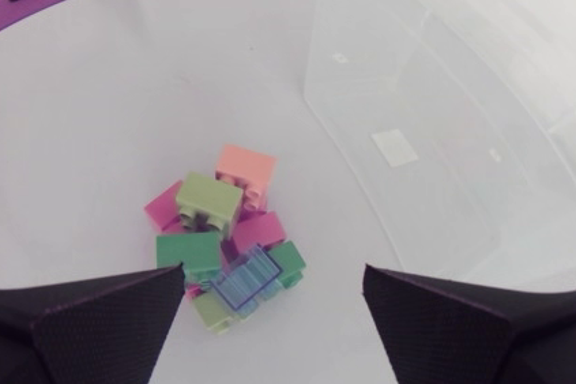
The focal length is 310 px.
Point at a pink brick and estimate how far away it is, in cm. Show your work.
Pixel: (258, 230)
Edge pixels: (233, 242), (281, 226)
Span in the image = √((281 − 233)² + (242 − 226)²) = 51 px
True span ≈ 3.1 cm
Depth = focal length × true span ÷ span in the image = 310 × 3.1 ÷ 51 = 18.8 cm
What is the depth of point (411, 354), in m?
0.069
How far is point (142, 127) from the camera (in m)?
0.250
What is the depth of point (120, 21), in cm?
33.2
